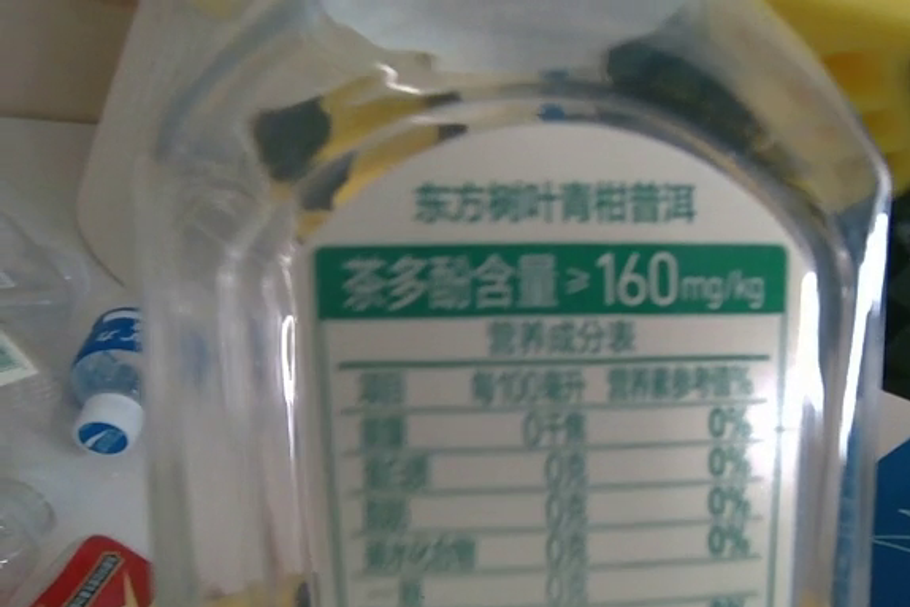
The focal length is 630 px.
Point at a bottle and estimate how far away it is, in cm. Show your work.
Pixel: (107, 363)
Opposite edges: (71, 382), (140, 380)
Size in pixels = sqrt((140 - 71)^2 + (382 - 380)^2) = 69 px
Actual size ≈ 3.9 cm
Depth = focal length * actual size / size in pixels = 630 * 3.9 / 69 = 35.6 cm
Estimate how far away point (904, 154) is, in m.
0.096
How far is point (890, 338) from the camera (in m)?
0.218
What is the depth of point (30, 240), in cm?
43.9
